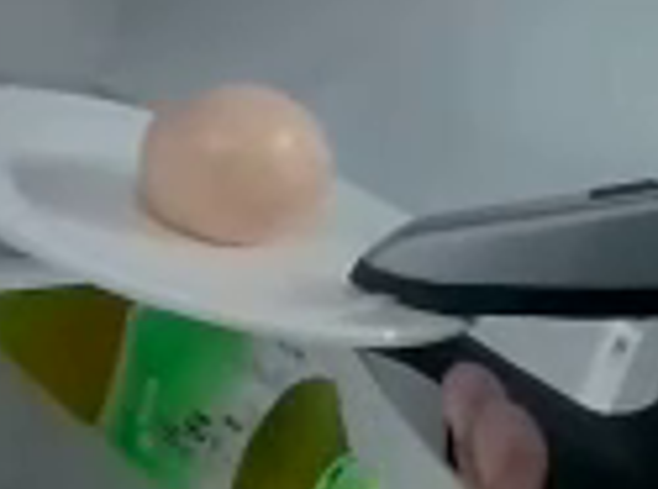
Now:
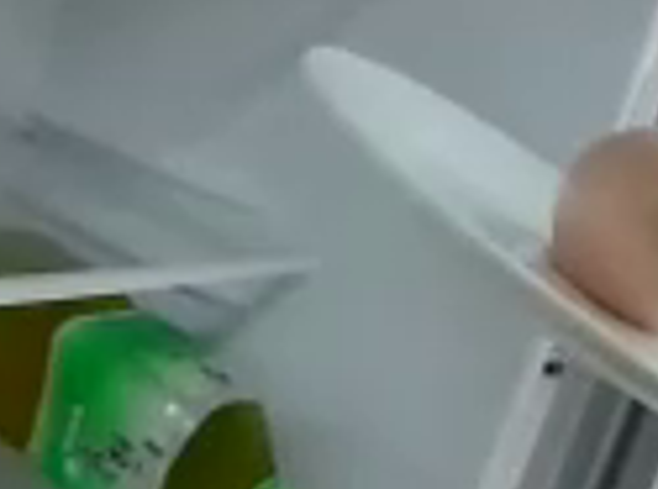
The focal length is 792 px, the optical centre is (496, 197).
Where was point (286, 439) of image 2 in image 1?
[361, 417]
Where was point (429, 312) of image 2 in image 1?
hidden
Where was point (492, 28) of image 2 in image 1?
[572, 13]
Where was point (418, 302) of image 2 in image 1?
hidden
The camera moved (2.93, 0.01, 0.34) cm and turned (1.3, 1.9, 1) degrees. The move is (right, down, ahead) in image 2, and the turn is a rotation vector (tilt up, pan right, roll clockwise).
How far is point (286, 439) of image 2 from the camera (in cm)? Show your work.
Same point in image 1: (361, 417)
Lens distortion: too large to triangulate
Depth ≈ 48.4 cm
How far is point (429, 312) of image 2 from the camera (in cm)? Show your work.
Same point in image 1: hidden, so can't triangulate
Depth ≈ 45.9 cm
